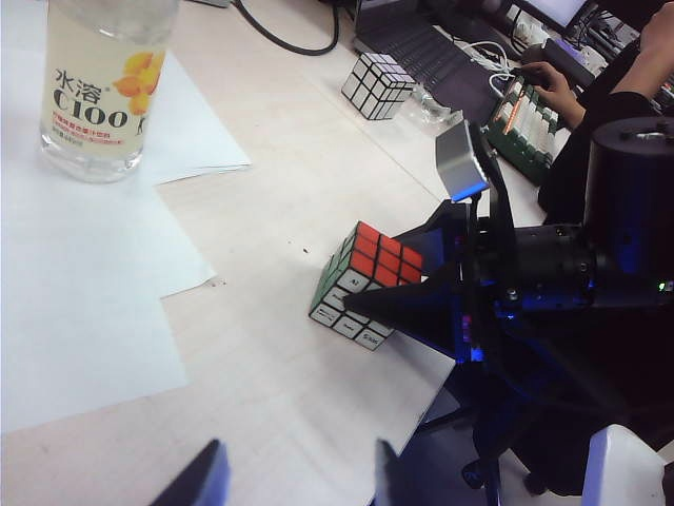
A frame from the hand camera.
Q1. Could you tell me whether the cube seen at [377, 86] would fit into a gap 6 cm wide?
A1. No

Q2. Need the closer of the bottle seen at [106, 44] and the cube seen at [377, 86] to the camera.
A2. The bottle

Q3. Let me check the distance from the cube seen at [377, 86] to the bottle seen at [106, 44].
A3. 0.376 m

